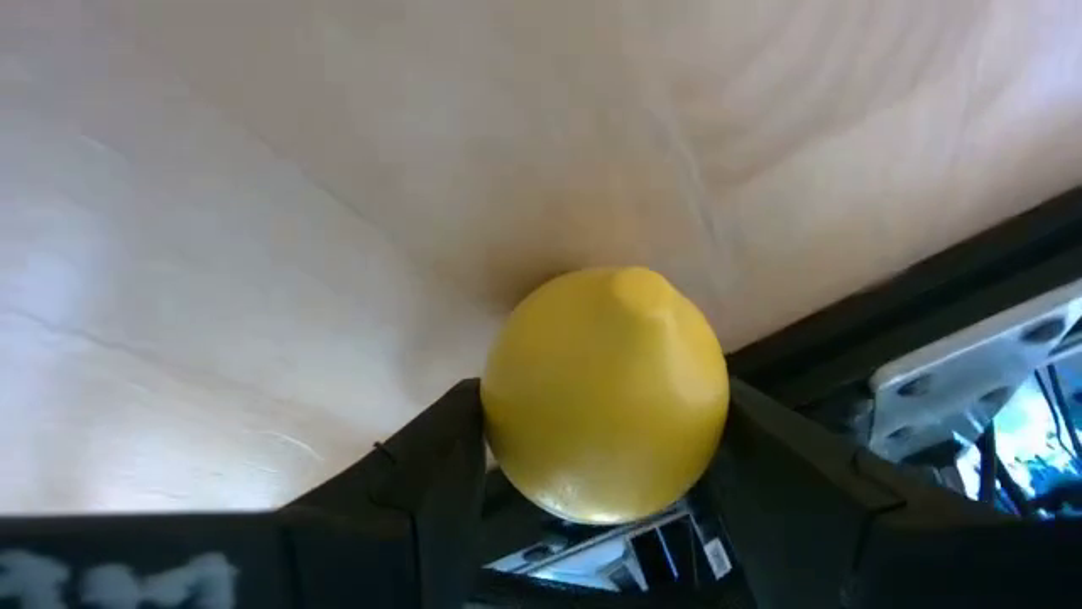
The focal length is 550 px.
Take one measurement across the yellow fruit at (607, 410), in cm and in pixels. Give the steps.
Physical size ≈ 4.3 cm
Edges: (589, 269), (621, 521)
Apparent size = √((621 - 589)² + (521 - 269)²) = 254 px
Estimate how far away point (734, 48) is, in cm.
7.8
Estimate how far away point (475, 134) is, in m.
0.078
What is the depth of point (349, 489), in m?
0.063
